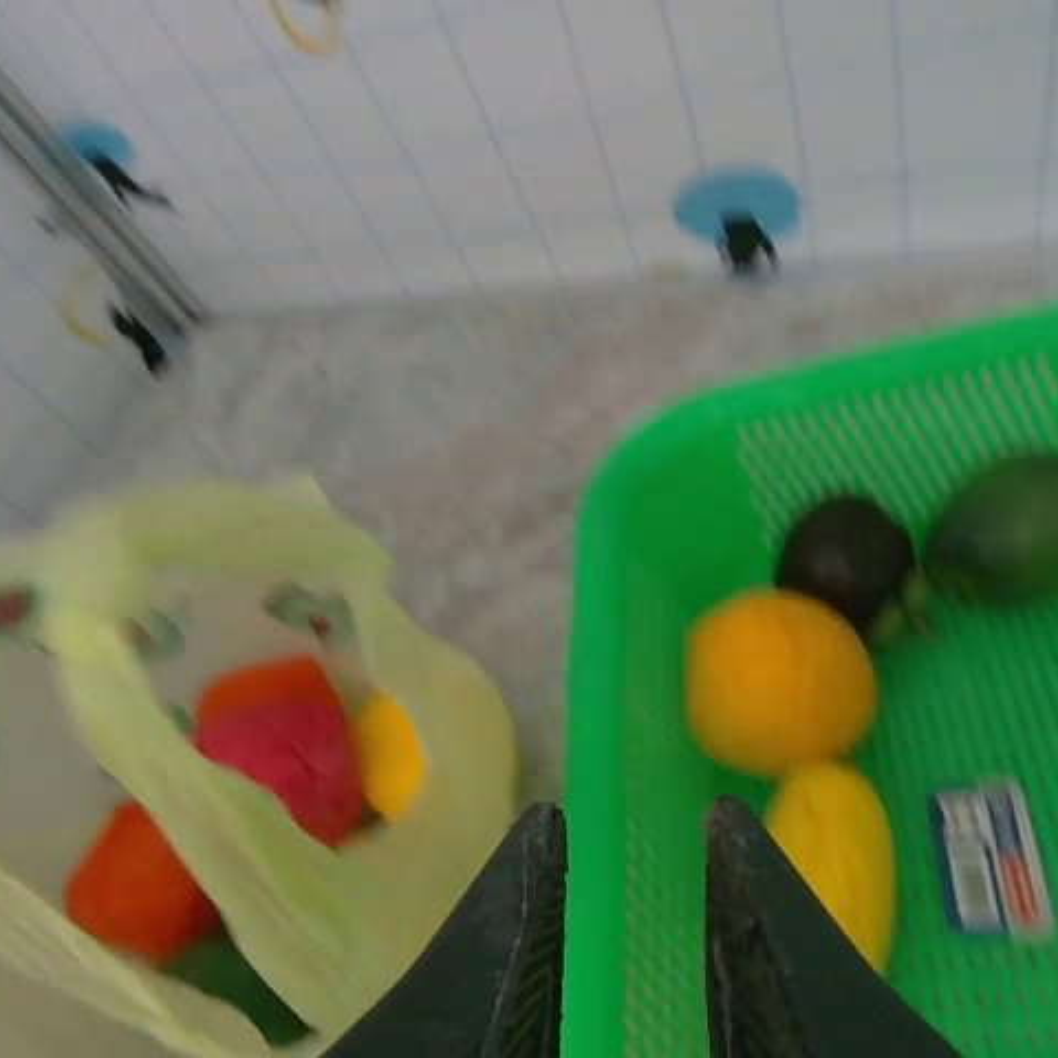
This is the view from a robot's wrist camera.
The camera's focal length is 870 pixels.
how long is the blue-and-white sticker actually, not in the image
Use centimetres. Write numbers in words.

Five centimetres

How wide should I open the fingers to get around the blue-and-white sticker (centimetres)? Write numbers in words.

Four centimetres

